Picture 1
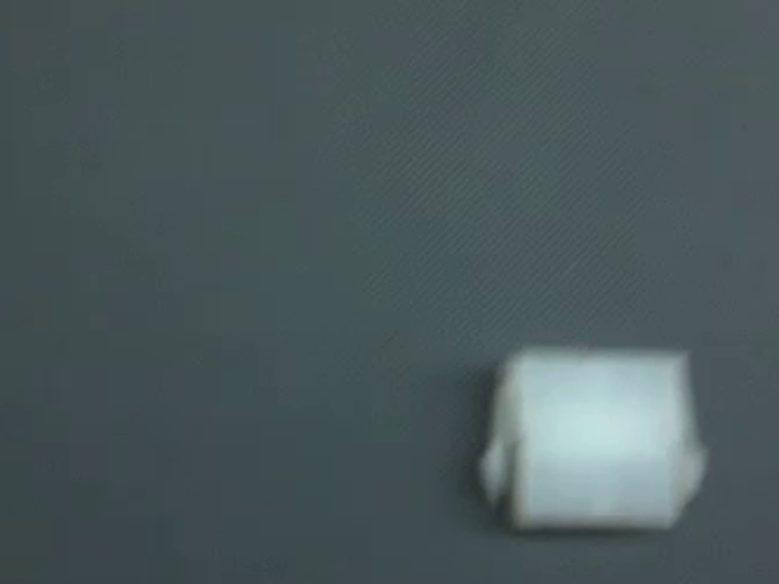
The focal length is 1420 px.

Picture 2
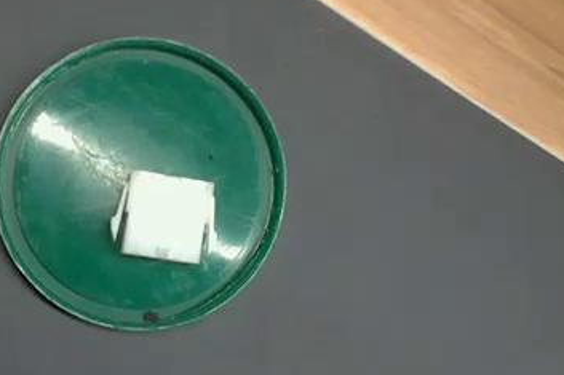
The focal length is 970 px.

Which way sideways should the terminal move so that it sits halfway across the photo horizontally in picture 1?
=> left
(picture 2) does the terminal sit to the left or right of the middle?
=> left
